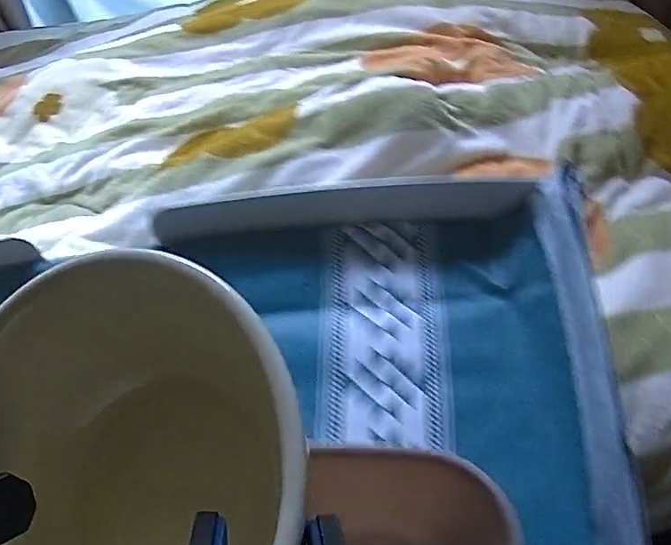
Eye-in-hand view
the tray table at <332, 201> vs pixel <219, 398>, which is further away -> the tray table at <332, 201>
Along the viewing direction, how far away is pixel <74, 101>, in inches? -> 35.6 in
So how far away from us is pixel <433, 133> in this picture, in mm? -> 663 mm
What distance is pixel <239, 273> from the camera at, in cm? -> 35.5 cm
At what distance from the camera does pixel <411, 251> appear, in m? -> 0.347 m
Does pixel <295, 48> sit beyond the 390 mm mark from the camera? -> yes
